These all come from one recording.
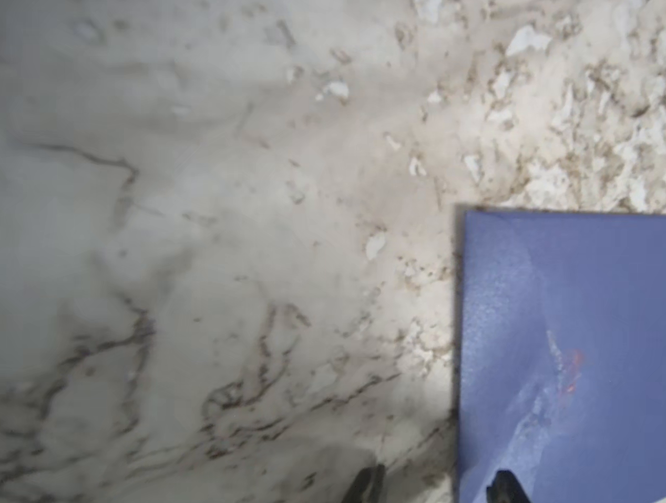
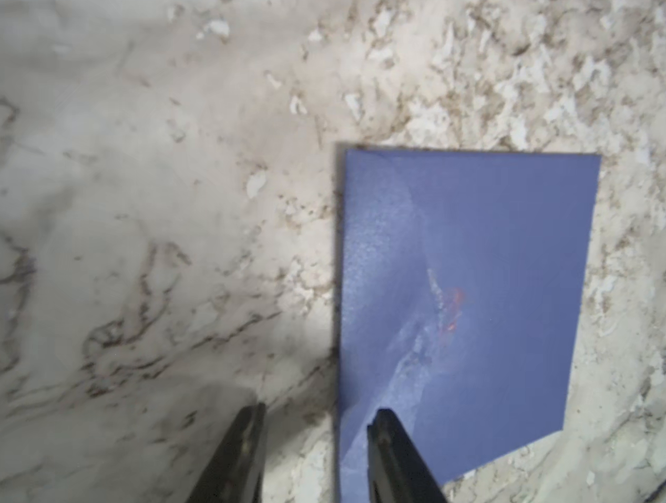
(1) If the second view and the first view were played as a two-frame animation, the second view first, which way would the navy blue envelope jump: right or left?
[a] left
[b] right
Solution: b
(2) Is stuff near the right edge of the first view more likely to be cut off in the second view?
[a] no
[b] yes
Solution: a
